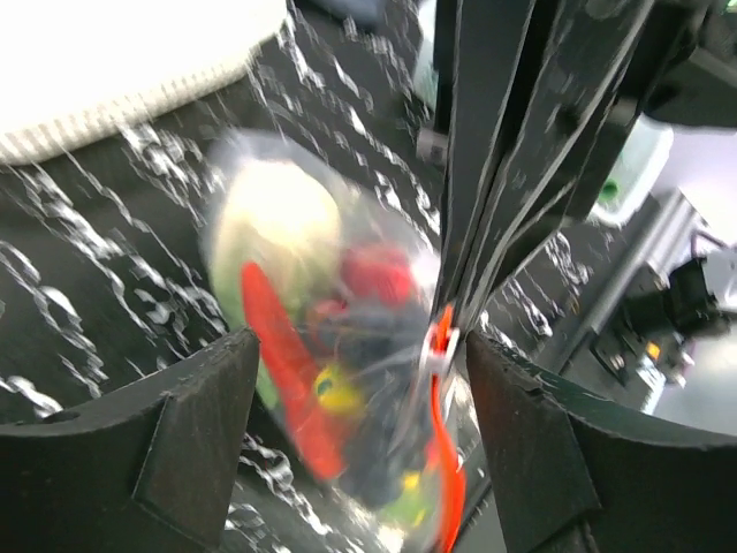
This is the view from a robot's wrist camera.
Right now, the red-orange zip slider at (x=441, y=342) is 2.5cm from the gripper tips.
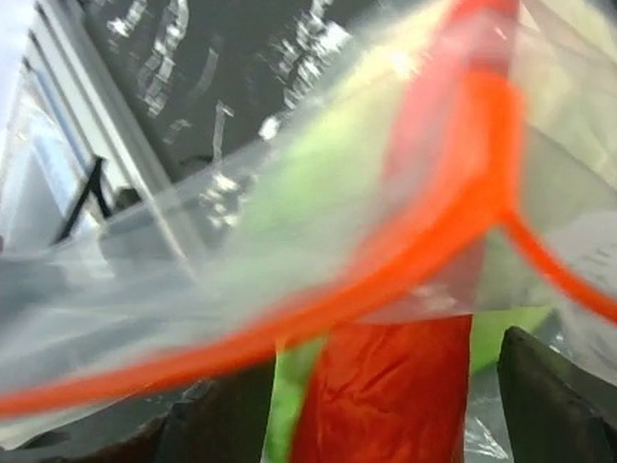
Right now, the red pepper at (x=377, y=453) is 3.9cm from the gripper tips.
